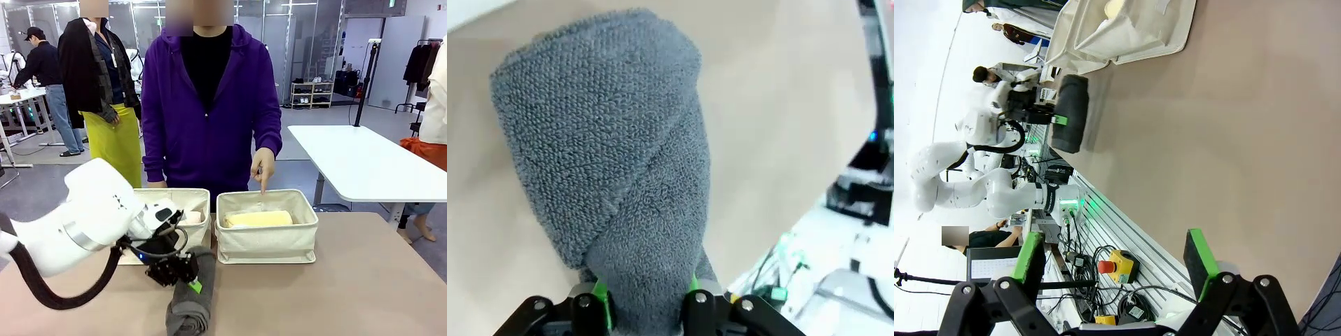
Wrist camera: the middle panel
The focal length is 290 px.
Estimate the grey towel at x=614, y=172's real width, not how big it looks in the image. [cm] I'd estimate 7.3 centimetres.
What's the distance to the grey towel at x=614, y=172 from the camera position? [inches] About 4.0 inches.
